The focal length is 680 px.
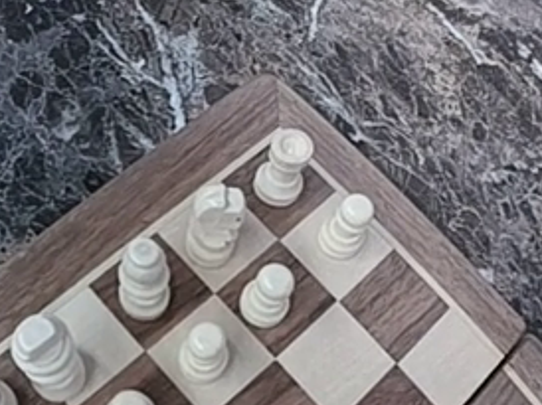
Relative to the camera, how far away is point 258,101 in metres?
0.264

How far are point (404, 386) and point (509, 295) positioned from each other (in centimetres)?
8.0

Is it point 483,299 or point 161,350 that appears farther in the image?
point 483,299

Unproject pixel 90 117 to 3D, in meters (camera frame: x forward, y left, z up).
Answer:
(0.277, 0.075, 0.037)

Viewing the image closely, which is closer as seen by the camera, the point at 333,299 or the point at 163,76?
the point at 333,299

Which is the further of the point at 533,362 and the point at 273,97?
the point at 273,97

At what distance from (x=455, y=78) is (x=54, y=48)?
0.190 m

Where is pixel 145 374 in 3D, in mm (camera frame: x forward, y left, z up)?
(210, 40, -55)

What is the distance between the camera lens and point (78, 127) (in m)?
0.274

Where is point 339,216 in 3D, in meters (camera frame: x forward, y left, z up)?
(0.225, -0.023, -0.004)

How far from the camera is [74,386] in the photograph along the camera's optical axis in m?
0.194

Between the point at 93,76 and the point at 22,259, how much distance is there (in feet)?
0.332

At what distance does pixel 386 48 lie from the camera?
32.3 cm

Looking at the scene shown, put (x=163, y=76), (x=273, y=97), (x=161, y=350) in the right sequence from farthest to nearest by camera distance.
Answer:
1. (x=163, y=76)
2. (x=273, y=97)
3. (x=161, y=350)

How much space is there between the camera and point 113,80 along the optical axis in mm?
287

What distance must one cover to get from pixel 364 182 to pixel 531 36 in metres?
0.165

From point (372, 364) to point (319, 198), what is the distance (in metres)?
0.063

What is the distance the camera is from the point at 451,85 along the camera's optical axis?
32.0 centimetres

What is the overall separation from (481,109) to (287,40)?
3.85 inches

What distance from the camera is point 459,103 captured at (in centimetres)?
31.6

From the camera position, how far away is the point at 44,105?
0.275 metres

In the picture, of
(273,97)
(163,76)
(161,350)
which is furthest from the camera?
(163,76)

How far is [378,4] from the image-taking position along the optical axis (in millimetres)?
335
